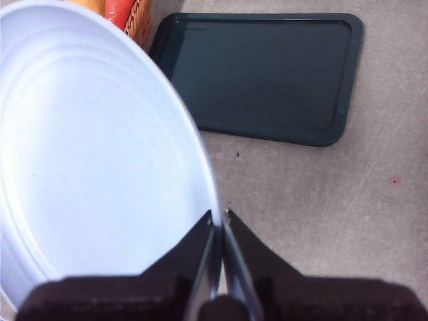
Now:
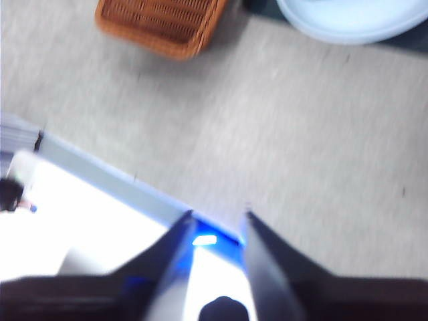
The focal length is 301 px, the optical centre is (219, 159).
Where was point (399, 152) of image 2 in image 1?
[305, 251]
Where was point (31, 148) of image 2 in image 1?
out of view
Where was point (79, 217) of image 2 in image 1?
out of view
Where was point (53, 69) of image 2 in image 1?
out of view
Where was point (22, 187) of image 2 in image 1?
out of view
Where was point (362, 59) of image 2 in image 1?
[252, 156]
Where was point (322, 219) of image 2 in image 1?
out of view
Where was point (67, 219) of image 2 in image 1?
out of view
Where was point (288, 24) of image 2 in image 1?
hidden
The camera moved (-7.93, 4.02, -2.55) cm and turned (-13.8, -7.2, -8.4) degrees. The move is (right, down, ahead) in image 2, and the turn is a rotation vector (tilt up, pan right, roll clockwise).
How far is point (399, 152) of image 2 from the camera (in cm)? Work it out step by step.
Match in image 1: (305, 251)
Lens distortion: small
Without the rotation = (305, 251) rotated by (13.8, 7.2, 8.4) degrees = (333, 192)
Parallax in x = 333 − 399 = -66 px
Pixels from centre = 333 − 219 = 114 px
Depth = (focal length × move right − pixels from centre × move ahead) / parallax = (301 × (-7.93) − 114 × (-2.55)) / (-66) = (-2386.93 − (-290.7)) / (-66) = -2096.23 / (-66) = 31.8 cm
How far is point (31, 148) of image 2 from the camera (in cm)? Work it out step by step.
Match in image 1: out of view, so can't triangulate
Depth by eye ≈ 54.4 cm
